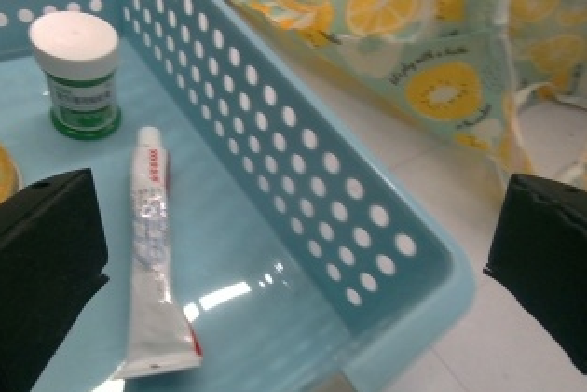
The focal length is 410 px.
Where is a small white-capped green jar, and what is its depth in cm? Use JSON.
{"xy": [73, 38], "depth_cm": 19.5}
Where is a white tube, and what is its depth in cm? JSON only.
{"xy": [164, 350], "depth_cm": 16.2}
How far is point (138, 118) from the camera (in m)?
0.249
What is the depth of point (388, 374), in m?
0.110
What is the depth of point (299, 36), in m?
0.294
